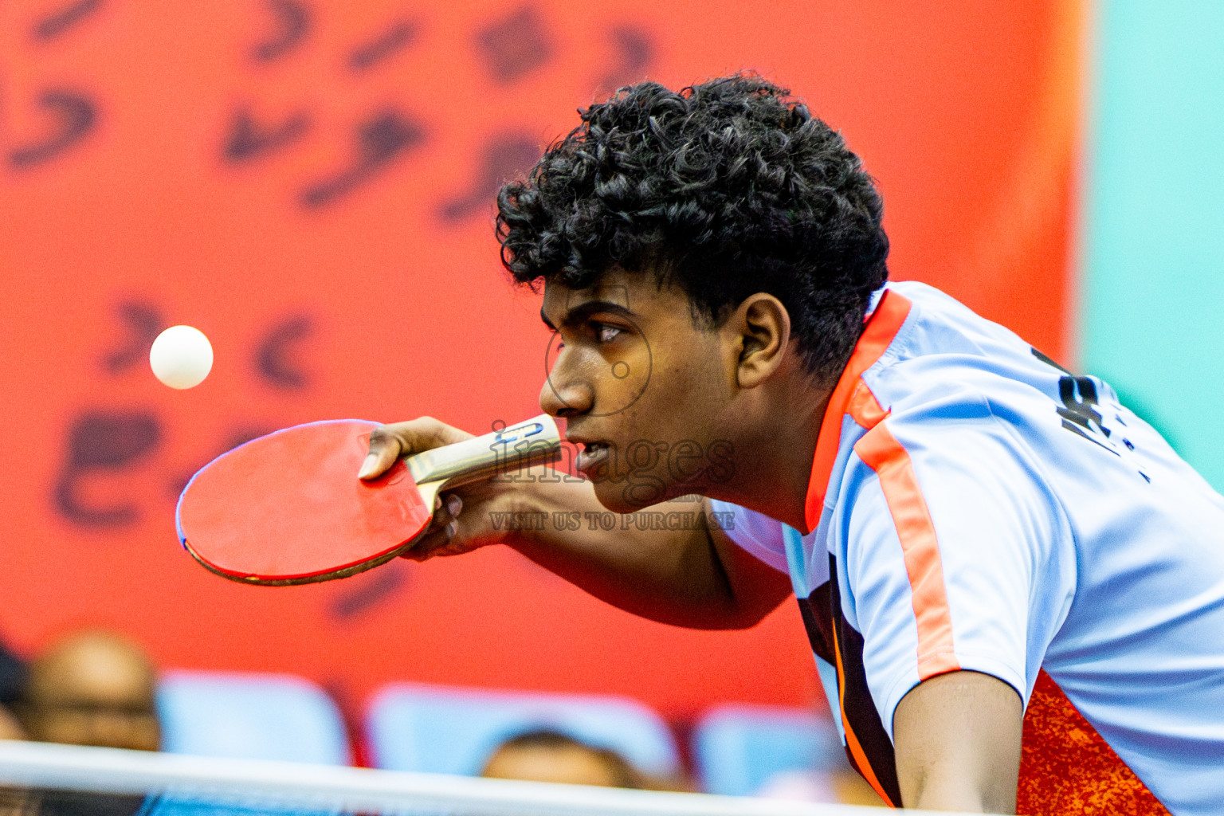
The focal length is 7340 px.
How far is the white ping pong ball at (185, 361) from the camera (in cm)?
529.8
